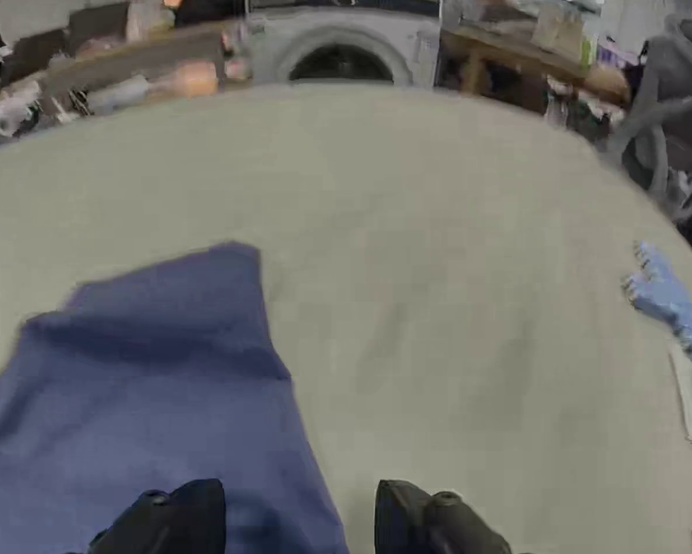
- pixel x=443, y=341 range from camera (centimeters): 18.2
- pixel x=583, y=253 range from camera (centimeters): 27.3
- pixel x=137, y=201 range from camera (centimeters): 28.1
- pixel x=258, y=196 range from camera (centimeters): 28.6
- pixel x=289, y=293 range from camera (centimeters): 20.1
- pixel x=348, y=222 range from camera (centimeters): 26.1
